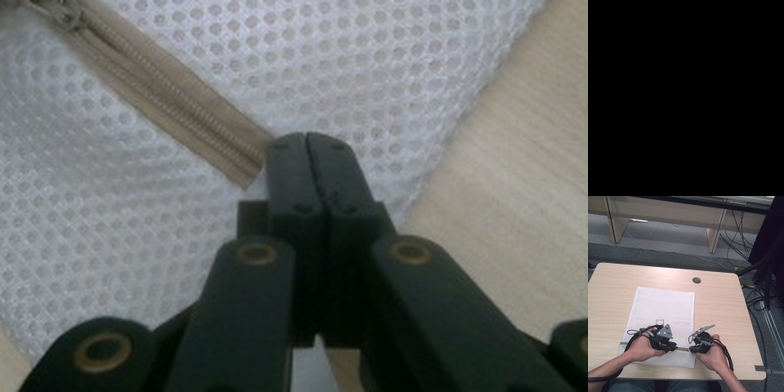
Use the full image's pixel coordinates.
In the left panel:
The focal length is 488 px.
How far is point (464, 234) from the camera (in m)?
0.11
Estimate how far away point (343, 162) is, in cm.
8.5
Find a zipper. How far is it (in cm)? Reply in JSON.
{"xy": [157, 93], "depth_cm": 10.9}
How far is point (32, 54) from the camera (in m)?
0.12
